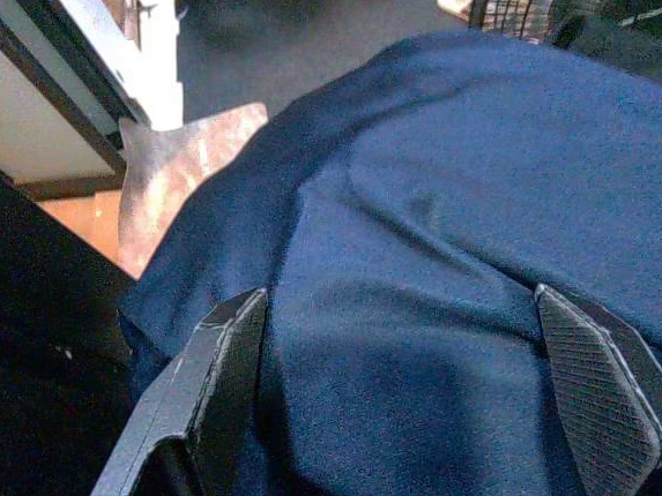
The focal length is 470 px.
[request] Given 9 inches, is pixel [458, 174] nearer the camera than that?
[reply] yep
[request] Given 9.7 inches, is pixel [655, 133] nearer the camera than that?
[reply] yep
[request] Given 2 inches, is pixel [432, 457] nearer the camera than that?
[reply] nope
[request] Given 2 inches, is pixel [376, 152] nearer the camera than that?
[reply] nope
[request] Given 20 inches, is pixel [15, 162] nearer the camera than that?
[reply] nope
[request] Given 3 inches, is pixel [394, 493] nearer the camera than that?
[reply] nope
